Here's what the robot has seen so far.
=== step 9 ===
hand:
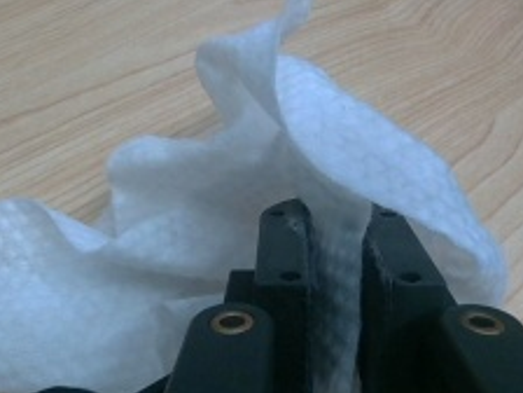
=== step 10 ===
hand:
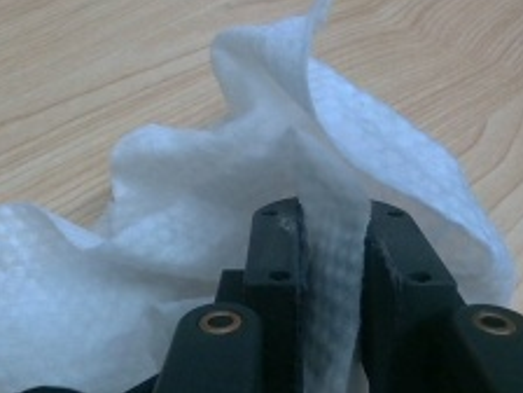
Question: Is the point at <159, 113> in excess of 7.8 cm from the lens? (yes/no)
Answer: Yes.

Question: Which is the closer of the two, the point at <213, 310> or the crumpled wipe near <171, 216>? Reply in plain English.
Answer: Comparing the point at <213, 310> and the crumpled wipe near <171, 216>, the smaller distance from the camera belongs to the point at <213, 310>.

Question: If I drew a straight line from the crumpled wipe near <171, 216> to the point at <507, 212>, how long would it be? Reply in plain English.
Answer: The 3D distance between the crumpled wipe near <171, 216> and the point at <507, 212> comes to 10.0 cm.

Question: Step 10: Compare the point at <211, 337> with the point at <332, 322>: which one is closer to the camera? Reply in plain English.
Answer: In the depth comparison of the point at <211, 337> and the point at <332, 322>, the closer one is the point at <211, 337>.

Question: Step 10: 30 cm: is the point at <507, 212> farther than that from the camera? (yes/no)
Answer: No.

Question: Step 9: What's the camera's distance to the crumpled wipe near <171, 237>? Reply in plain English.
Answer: The camera sees the crumpled wipe near <171, 237> at a depth of 11.1 cm.

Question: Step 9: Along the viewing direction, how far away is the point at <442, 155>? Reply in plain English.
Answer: The point at <442, 155> sits 15.7 cm from the camera.

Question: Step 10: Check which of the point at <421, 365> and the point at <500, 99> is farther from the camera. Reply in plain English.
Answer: Depth comparison of the point at <421, 365> and the point at <500, 99>: the farther is the point at <500, 99>.

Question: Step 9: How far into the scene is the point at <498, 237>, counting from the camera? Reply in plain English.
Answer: The image puts the point at <498, 237> at a depth of 14.2 cm.

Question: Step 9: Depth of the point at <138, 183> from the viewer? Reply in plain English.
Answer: The range from the camera to the point at <138, 183> is 12.2 cm.

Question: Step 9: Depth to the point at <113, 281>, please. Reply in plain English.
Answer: The depth of the point at <113, 281> is 10.7 cm.

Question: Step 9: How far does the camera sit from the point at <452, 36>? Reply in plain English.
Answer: The camera is separated from the point at <452, 36> by 19.2 cm.

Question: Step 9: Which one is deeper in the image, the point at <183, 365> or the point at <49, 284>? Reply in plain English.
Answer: Of the point at <49, 284> and the point at <183, 365>, the more remote from the camera is the point at <49, 284>.

